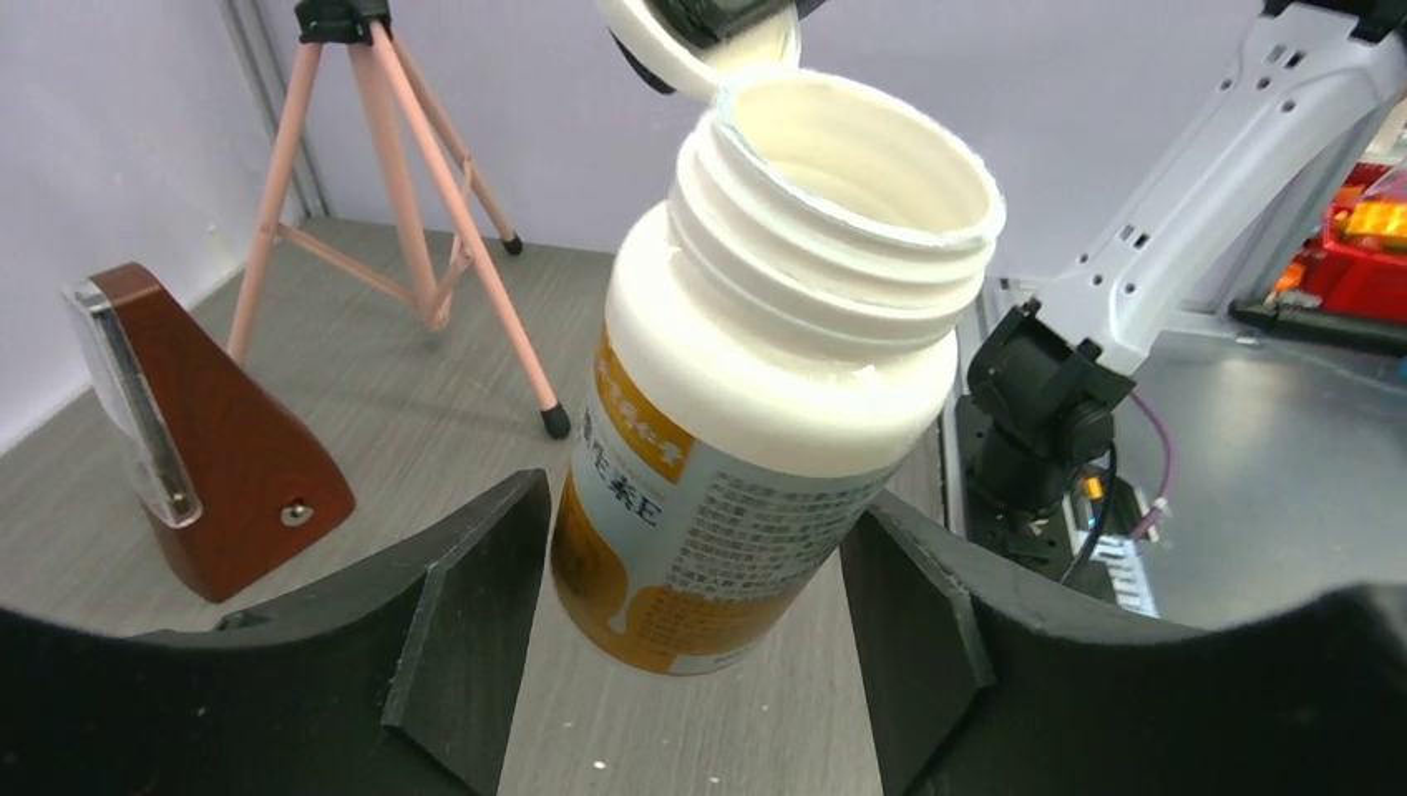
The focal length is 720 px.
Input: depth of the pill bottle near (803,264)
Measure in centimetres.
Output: That's 7.6 cm.
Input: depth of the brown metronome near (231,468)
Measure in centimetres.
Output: That's 42.7 cm.
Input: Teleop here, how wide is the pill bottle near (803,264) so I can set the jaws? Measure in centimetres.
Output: It's about 4.4 cm across.
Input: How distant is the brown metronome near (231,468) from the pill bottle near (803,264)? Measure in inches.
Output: Close to 18.2 in.
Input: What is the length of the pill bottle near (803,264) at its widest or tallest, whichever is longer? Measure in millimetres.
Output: I'd put the pill bottle near (803,264) at 97 mm.
